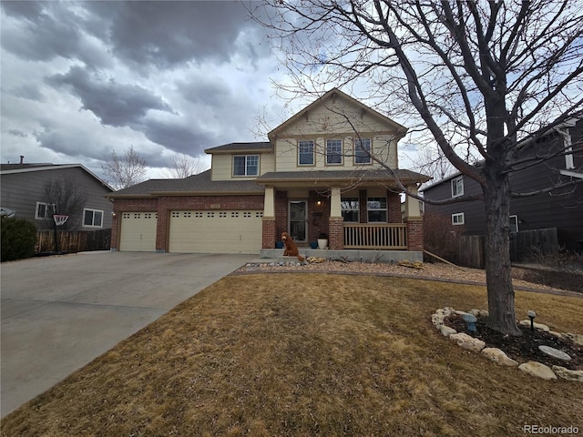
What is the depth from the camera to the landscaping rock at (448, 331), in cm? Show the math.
Edge pixels: (439, 326), (455, 333)
Physical span parallel to the image plane ≈ 26.2 cm
Apparent span = √((455 - 439)² + (333 - 326)²) = 17 px
Focal length ≈ 240 px
Distance from the camera = focal length × physical span / apparent span = 240 × 26.2 / 17 = 369.9 cm
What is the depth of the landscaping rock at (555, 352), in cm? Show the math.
Edge pixels: (538, 347), (571, 358)
Physical span parallel to the image plane ≈ 41.9 cm
Apparent span = √((571 - 538)² + (358 - 347)²) = 35 px
Distance from the camera = focal length × physical span / apparent span = 240 × 41.9 / 35 = 287.3 cm
